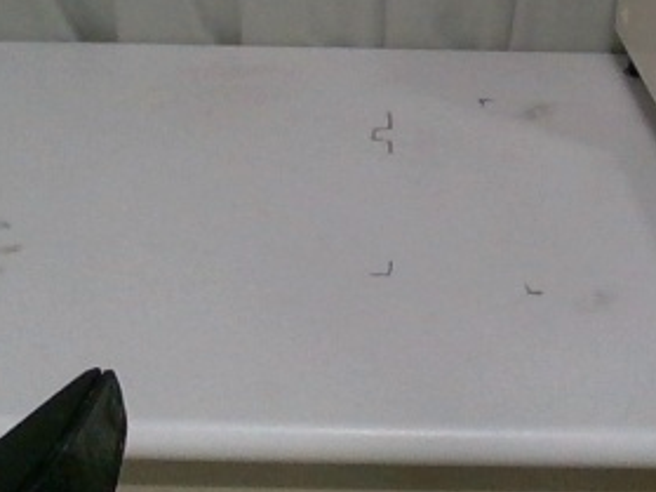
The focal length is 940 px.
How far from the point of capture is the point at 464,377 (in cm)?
47.5

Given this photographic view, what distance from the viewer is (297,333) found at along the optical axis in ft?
1.67

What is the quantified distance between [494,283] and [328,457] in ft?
0.50

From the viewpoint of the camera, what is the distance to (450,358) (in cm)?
48.7

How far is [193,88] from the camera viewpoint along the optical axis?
792mm

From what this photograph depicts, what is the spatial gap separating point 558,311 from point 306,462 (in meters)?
0.16

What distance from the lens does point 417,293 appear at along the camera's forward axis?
1.749ft

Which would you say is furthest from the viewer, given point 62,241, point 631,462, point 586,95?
point 586,95

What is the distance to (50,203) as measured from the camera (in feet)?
2.06

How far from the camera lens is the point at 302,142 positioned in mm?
708

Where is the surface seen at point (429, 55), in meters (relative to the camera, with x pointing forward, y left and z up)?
(0.837, -0.092, 0.172)

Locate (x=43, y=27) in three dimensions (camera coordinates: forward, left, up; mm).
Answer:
(833, 249, 193)

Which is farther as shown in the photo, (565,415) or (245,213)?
(245,213)

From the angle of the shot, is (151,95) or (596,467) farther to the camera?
(151,95)

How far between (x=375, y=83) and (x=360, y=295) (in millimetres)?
306

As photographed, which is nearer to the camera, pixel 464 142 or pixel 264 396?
pixel 264 396

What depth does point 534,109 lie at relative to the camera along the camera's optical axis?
2.454 feet

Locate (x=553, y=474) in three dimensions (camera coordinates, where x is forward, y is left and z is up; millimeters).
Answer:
(450, -108, -109)

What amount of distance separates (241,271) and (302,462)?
5.53 inches

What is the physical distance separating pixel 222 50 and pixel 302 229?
1.030ft

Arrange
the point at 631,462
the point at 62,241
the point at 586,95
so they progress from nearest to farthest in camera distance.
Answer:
the point at 631,462 → the point at 62,241 → the point at 586,95

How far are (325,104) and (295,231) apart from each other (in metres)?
0.20

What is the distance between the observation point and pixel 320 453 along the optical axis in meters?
0.45
